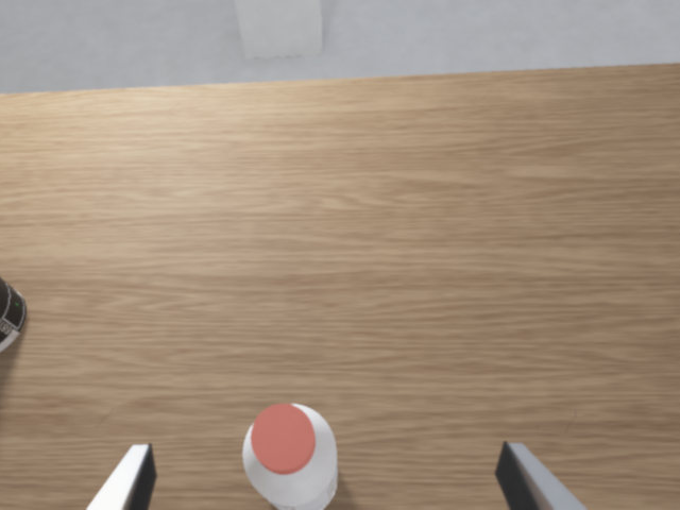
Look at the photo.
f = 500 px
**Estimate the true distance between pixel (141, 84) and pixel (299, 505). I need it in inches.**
~74.7 inches.

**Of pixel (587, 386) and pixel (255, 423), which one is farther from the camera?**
Pixel (587, 386).

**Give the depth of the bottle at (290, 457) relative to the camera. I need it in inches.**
~8.9 inches.

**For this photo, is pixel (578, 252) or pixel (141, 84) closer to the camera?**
Pixel (578, 252).

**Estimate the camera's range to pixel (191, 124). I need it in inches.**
~20.1 inches.

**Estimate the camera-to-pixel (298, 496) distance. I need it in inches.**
~9.7 inches.

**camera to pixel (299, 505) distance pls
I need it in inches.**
~10.2 inches.

